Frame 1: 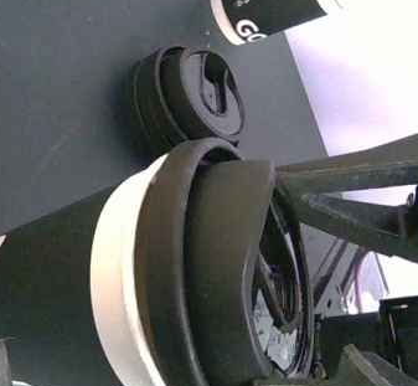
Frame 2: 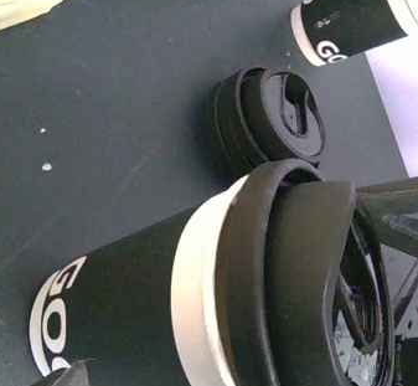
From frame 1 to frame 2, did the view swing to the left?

yes

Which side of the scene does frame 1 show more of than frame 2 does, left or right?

right

